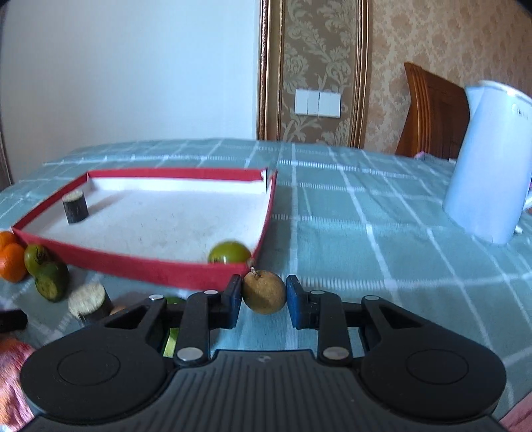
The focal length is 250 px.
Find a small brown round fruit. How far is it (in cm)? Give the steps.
Location: (263, 296)
Edge pixels: (258, 313), (270, 271)
Size in pixels = sqrt((270 - 258)**2 + (313 - 271)**2) = 44 px
Actual size ~ 2.4 cm
Depth = focal length * actual size / size in pixels = 250 * 2.4 / 44 = 13.6 cm
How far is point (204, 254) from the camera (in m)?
0.23
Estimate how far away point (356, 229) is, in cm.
27.7
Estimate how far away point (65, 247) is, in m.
0.18
